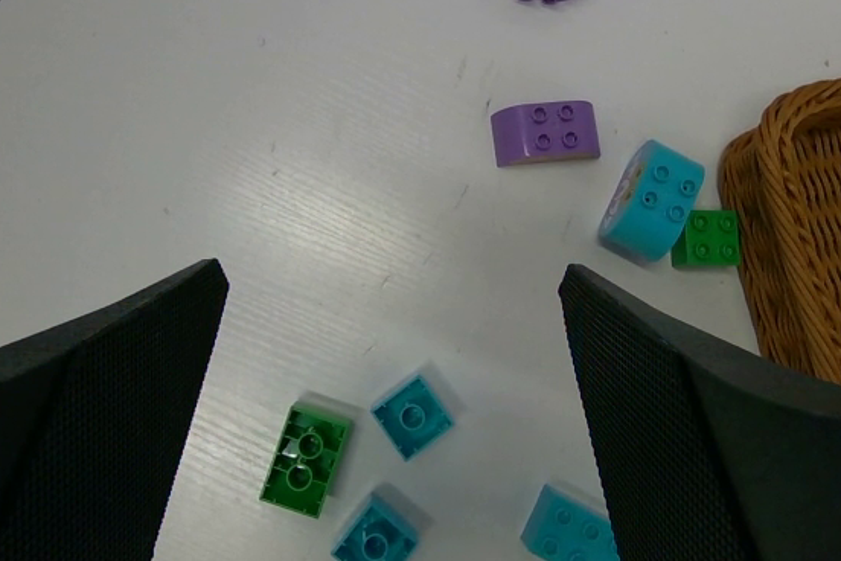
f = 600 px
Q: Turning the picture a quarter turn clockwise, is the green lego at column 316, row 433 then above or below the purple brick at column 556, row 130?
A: above
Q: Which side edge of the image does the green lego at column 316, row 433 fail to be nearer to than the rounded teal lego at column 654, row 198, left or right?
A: right
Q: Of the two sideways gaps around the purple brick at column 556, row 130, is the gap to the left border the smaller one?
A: no
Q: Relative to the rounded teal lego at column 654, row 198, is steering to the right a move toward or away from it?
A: toward
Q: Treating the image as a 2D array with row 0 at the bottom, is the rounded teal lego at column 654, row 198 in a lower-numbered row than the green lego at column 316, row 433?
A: no
